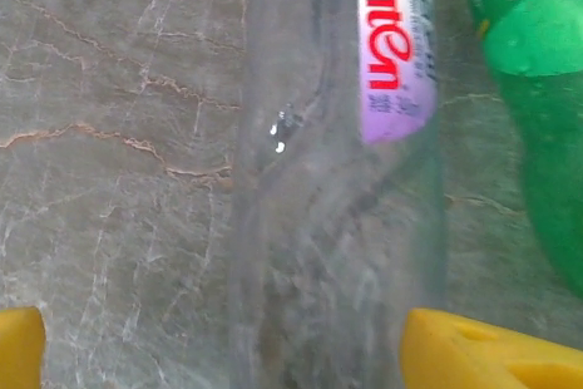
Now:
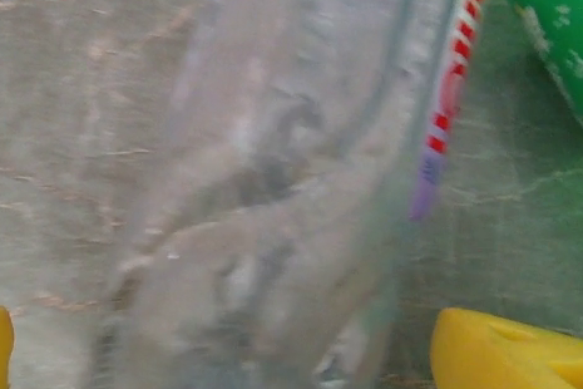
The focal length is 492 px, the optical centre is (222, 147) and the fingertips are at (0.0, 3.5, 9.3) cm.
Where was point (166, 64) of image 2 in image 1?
out of view
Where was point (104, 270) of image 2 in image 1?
[132, 112]
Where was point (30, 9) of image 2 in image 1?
out of view
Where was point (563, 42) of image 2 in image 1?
out of view
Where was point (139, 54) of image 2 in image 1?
out of view
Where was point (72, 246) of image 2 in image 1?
[112, 93]
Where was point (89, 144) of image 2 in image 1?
[144, 24]
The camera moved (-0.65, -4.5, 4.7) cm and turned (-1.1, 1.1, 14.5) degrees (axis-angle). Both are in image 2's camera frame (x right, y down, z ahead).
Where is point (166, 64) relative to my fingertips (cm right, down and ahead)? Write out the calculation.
Match in image 1: out of view, so can't triangulate
Depth by eye ≈ 15.5 cm
Right of the camera = (x - centre x) · depth / focal length = (166 - 222) · 15.5 / 492 = -1.8 cm
Down from the camera = (y - centre y) · depth / focal length = (64 - 147) · 15.5 / 492 = -2.6 cm
From the fingertips = (right, down, depth) - fingertips = (-1.8, -2.6, 15.5) - (0.0, 3.5, 9.3) = (-1.8, -6.1, 6.2) cm
Is that point where the fingertips would close? no
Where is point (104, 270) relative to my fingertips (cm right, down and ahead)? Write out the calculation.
Match in image 1: (132, 112)
Lens distortion: small
With the camera's turn undone = (132, 112) rotated by (1.1, -1.1, -14.5) degrees = (115, 127)
Parallax in y = 127 - 270 = -143 px
Pixels from centre = 127 - 147 = -20 px
Depth = (focal length · move down - pixels from centre · move ahead) / parallax = (492 · (-4.5) - (-20) · 4.7) / (-143) = (-2214 - (-94)) / (-143) = -2120 / (-143) = 14.8 cm
Right of the camera = (x - centre x) · depth / focal length = (104 - 222) · 14.8 / 492 = -3.5 cm
Down from the camera = (y - centre y) · depth / focal length = (270 - 147) · 14.8 / 492 = 3.7 cm
From the fingertips = (right, down, depth) - fingertips = (-3.5, 3.7, 14.8) - (0.0, 3.5, 9.3) = (-3.5, 0.2, 5.5) cm
Is that point where the fingertips would close? no
